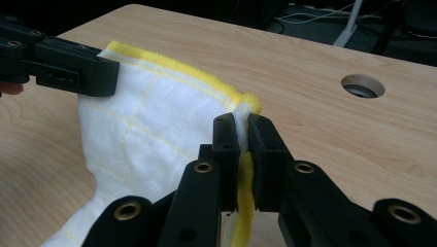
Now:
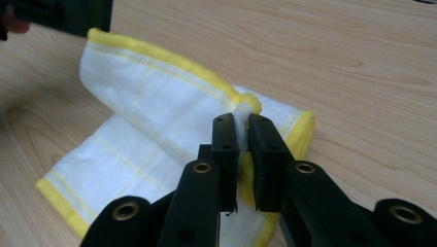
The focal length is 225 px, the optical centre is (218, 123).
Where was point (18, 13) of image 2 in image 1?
moved
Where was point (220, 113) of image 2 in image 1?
moved
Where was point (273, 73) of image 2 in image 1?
hidden
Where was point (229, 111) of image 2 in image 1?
moved
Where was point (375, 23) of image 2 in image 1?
[314, 119]
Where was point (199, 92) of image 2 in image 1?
moved
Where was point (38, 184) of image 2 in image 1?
out of view
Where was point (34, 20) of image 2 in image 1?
moved
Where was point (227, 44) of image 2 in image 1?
hidden
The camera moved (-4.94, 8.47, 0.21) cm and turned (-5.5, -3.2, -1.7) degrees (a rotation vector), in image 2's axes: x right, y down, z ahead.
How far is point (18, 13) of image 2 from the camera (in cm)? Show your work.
In image 1: it moved, so can't triangulate
Depth ~ 12.3 cm
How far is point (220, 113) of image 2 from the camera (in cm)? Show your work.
In image 1: it moved, so can't triangulate
Depth ~ 9.7 cm
